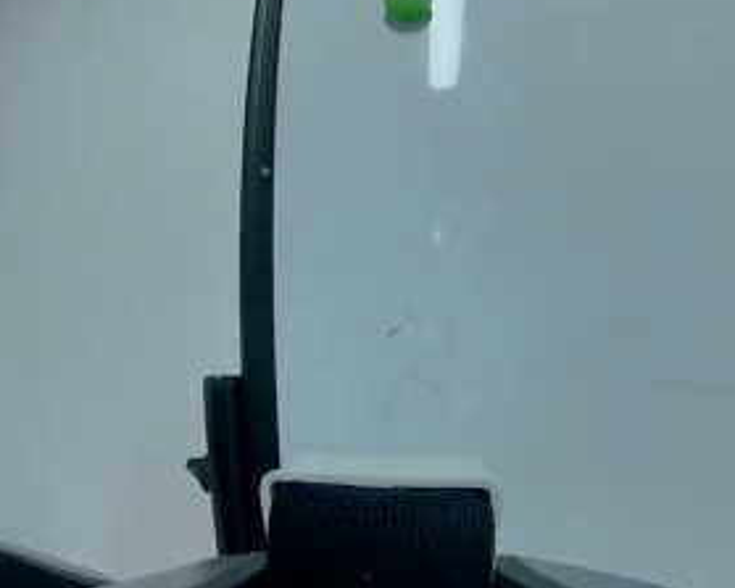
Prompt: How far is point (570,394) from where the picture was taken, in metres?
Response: 0.18

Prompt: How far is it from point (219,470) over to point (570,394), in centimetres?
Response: 19

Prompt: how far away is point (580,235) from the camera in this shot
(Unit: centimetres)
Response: 20

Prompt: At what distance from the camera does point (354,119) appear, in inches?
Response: 9

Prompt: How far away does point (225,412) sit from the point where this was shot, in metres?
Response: 0.20

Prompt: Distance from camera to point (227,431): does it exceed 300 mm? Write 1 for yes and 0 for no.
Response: 0

